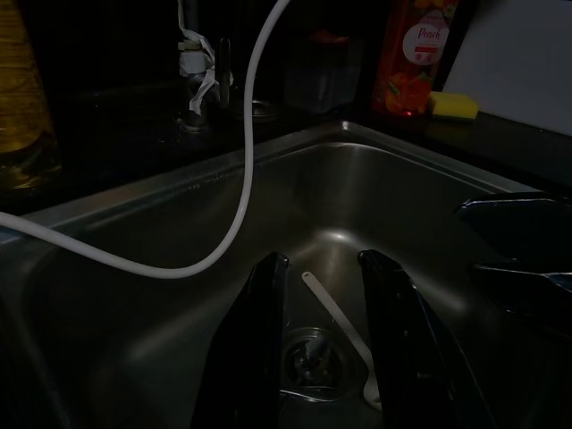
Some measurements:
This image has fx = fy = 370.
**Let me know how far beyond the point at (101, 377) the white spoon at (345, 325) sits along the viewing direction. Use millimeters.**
about 126 mm

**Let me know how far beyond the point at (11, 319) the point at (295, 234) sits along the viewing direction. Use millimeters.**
about 346 mm

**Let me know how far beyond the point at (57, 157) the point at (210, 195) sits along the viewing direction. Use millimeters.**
about 88 mm

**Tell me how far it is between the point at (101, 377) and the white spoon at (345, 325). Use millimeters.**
about 299 mm

